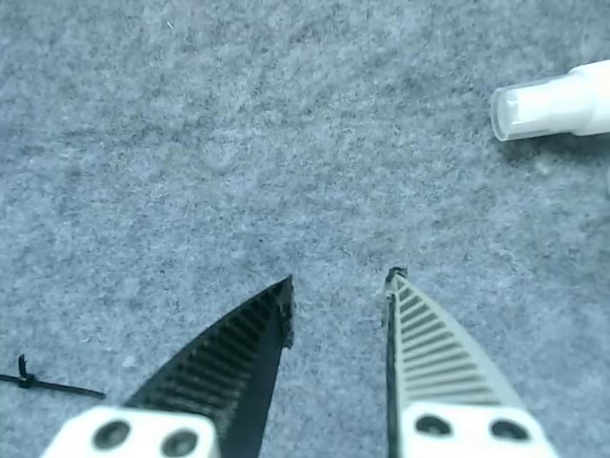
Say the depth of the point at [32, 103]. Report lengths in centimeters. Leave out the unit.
18.3

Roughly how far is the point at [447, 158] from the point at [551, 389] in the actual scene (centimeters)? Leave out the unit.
9.0

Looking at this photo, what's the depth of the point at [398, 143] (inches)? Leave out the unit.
6.4

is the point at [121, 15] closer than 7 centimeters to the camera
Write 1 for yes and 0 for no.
0

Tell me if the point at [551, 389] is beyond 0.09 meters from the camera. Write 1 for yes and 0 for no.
1

